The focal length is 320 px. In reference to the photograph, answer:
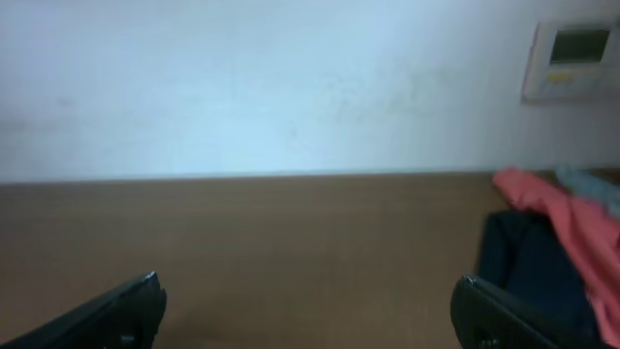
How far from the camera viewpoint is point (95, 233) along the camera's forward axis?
49.1 centimetres

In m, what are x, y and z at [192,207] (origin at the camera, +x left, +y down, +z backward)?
(0.201, 0.060, -0.548)

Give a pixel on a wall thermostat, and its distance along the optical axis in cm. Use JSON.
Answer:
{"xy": [573, 58], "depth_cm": 52.9}

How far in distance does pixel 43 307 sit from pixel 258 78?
1.481 ft

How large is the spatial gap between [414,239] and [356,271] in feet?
0.342

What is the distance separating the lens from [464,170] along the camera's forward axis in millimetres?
622

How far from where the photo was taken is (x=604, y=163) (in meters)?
0.596

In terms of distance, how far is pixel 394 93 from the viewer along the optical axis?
57.6 cm

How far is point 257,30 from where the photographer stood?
548 millimetres

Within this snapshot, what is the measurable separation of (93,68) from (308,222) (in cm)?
50.3

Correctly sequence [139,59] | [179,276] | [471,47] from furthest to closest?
[139,59]
[471,47]
[179,276]

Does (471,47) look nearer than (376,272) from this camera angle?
No

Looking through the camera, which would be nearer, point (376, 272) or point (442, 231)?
point (376, 272)

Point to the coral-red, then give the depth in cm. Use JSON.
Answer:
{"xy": [568, 209], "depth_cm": 38.8}

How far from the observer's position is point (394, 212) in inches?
19.59

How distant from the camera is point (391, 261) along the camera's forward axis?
39.4 centimetres

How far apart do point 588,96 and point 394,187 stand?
37.7cm

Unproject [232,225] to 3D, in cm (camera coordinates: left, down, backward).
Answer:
(11.5, 8.1, -48.9)

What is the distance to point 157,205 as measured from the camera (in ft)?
1.846
